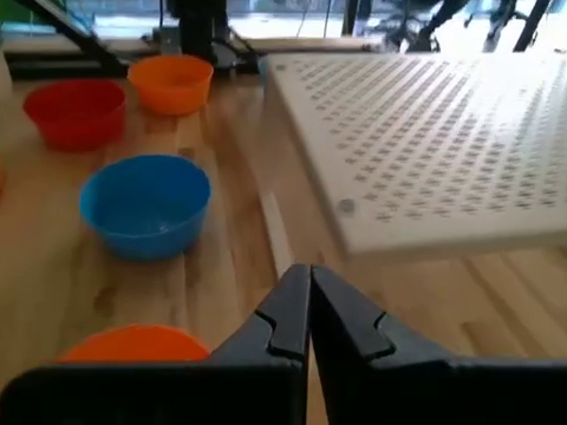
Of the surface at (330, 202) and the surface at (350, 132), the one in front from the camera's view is the surface at (330, 202).
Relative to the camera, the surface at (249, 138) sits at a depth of fifty-one centimetres.
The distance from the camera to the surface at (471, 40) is two hundred sixty-eight centimetres.
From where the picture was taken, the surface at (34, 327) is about twenty-nine centimetres away.
